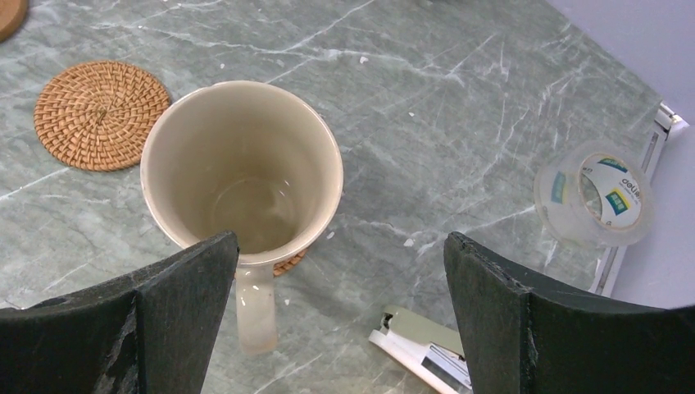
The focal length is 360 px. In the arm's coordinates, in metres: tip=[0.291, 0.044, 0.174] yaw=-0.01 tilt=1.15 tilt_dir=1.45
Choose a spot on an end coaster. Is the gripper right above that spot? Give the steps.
End coaster: pixel (102, 103)
Where the gripper would land: (300, 267)
Error right in the image: about -0.170 m
Error up in the image: about 0.128 m
Image right, in the arm's axes = (cos(yaw), sin(yaw)) = (cos(-0.01), sin(-0.01)) = (1.000, -0.010)
Image up, in the arm's axes = (-sin(yaw), cos(yaw)) = (0.010, 1.000)
Move = error right * image right + error up * image up = -0.170 * (1.000, -0.010) + 0.128 * (0.010, 1.000) = (-0.169, 0.130) m
Goal = tip + move = (0.291, 0.044) + (-0.169, 0.130) = (0.122, 0.174) m
Distance to move = sqrt((-0.169)^2 + 0.130^2) = 0.213 m
Lined up (within 0.02 m)? 0.213 >= 0.02, so no
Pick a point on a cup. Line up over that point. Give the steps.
Cup: pixel (242, 163)
Where the gripper would land: (300, 267)
Error right in the image: about -0.051 m
Error up in the image: about 0.070 m
Image right, in the arm's axes = (cos(yaw), sin(yaw)) = (cos(-0.01), sin(-0.01)) = (1.000, -0.010)
Image up, in the arm's axes = (-sin(yaw), cos(yaw)) = (0.010, 1.000)
Move = error right * image right + error up * image up = -0.051 * (1.000, -0.010) + 0.070 * (0.010, 1.000) = (-0.050, 0.071) m
Goal = tip + move = (0.291, 0.044) + (-0.050, 0.071) = (0.241, 0.115) m
Distance to move = sqrt((-0.050)^2 + 0.071^2) = 0.087 m
Lined up already (within 0.02 m)? 0.087 >= 0.02, so no
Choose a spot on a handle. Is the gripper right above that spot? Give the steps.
Handle: pixel (256, 327)
Where the gripper would land: (300, 267)
Error right in the image: about -0.032 m
Error up in the image: about -0.038 m
Image right, in the arm's axes = (cos(yaw), sin(yaw)) = (cos(-0.01), sin(-0.01)) = (1.000, -0.010)
Image up, in the arm's axes = (-sin(yaw), cos(yaw)) = (0.010, 1.000)
Move = error right * image right + error up * image up = -0.032 * (1.000, -0.010) + (-0.038) * (0.010, 1.000) = (-0.032, -0.038) m
Goal = tip + move = (0.291, 0.044) + (-0.032, -0.038) = (0.259, 0.006) m
Distance to move = sqrt((-0.032)^2 + (-0.038)^2) = 0.050 m
Lined up (within 0.02 m)? 0.050 >= 0.02, so no
